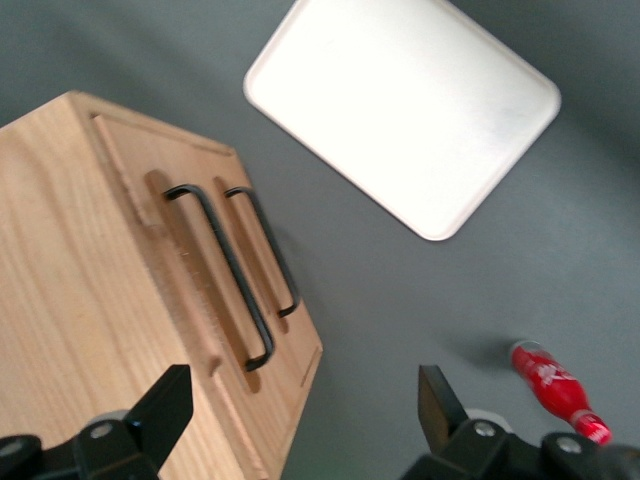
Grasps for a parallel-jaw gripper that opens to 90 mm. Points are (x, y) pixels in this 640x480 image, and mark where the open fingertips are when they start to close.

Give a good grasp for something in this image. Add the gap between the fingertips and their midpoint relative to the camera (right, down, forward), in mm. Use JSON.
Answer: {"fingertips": [[547, 418], [618, 414]], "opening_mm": 74, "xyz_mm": [289, 197, 427]}

